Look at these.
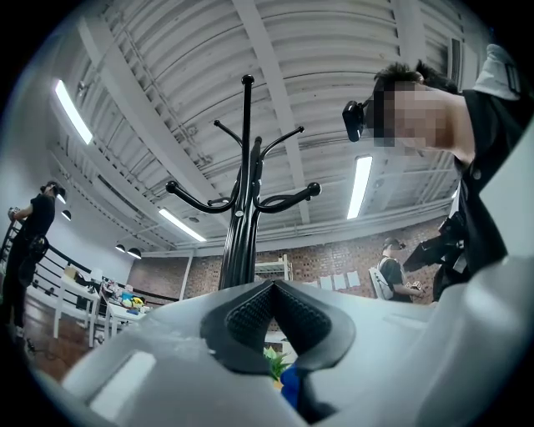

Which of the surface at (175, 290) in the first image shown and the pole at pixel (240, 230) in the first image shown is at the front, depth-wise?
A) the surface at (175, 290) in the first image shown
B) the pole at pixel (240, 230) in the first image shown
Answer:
B)
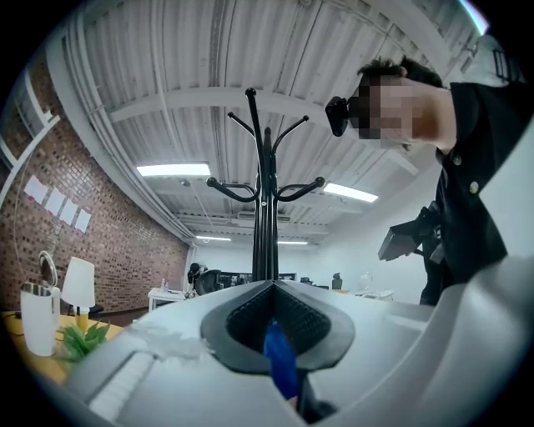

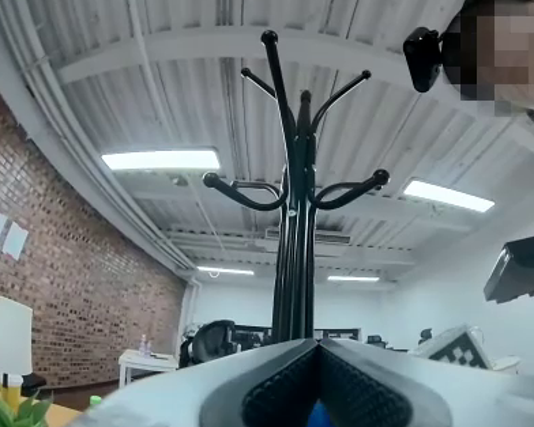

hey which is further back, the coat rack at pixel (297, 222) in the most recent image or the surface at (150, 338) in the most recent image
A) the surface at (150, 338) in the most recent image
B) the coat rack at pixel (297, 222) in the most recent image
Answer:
A)
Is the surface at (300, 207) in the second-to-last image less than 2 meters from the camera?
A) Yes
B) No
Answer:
B)
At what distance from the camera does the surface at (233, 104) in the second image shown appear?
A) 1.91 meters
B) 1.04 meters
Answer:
B)
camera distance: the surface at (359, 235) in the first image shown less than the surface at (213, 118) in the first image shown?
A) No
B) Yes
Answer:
A)
